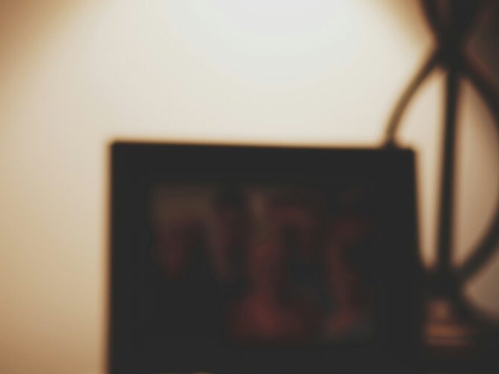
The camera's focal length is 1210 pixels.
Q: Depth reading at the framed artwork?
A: 0.749 metres
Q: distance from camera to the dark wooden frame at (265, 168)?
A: 0.750 metres
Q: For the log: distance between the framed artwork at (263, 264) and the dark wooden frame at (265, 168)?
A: 0.060 metres
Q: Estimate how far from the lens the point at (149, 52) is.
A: 0.758 metres
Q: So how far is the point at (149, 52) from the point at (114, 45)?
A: 0.024 metres
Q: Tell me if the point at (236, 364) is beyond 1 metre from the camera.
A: no
